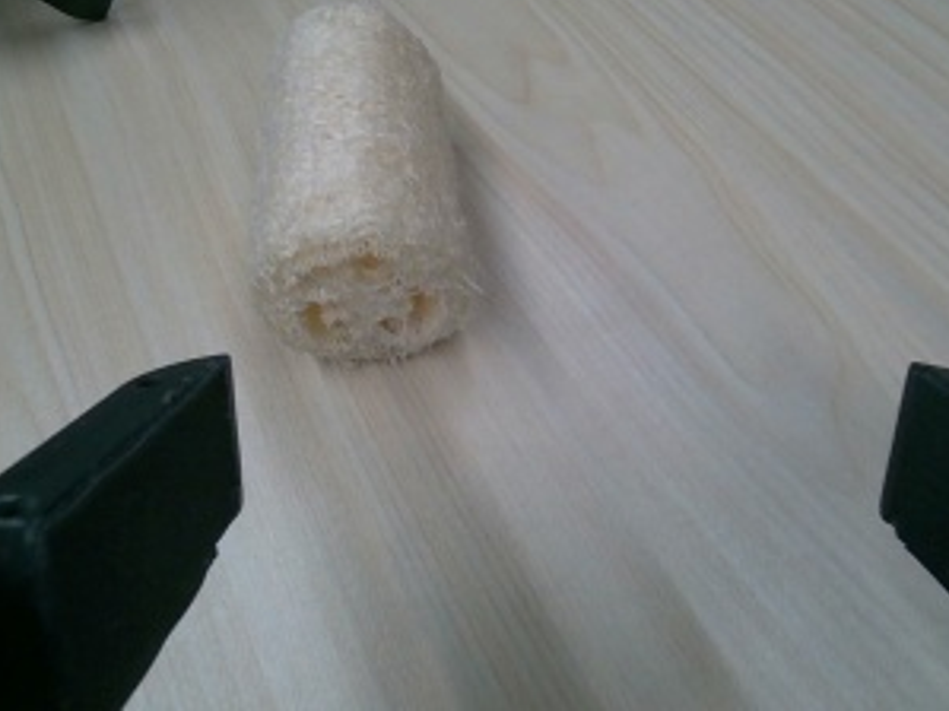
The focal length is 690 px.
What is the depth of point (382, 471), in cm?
15.8
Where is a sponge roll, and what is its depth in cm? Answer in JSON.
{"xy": [360, 188], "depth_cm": 13.7}
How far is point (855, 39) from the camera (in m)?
0.227
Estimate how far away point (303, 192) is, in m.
0.139
